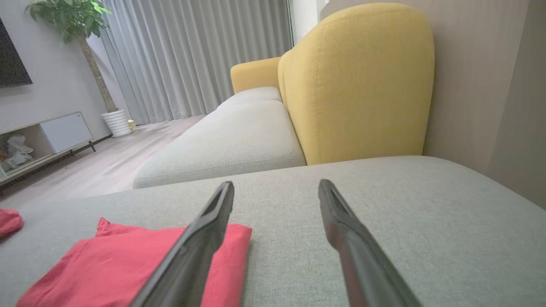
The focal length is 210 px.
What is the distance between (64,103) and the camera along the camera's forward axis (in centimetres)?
248.8

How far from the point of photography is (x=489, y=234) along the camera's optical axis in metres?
0.22

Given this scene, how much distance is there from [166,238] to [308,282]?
0.16 metres

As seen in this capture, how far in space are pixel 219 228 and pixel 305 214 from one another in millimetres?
221

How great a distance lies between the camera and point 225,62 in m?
3.44

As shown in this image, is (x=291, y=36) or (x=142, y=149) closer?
(x=142, y=149)

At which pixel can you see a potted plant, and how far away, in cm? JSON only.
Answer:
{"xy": [72, 21], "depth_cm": 247.1}

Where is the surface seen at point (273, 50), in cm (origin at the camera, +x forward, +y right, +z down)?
(338.3, -0.6, -193.8)

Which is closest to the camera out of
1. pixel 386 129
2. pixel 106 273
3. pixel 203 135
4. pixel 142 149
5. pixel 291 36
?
pixel 106 273

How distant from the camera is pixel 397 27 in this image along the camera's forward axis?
0.44m

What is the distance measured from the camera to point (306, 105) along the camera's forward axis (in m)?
0.56

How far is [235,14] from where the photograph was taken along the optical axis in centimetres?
316.3

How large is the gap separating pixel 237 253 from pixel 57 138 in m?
2.88

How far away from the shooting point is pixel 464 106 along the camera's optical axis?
0.43 m

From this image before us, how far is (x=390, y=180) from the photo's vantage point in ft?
1.16

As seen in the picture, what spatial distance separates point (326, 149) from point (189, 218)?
1.259 feet

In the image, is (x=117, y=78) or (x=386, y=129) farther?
(x=117, y=78)

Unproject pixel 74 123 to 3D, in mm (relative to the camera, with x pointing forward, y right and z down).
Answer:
(2258, -2216, -529)
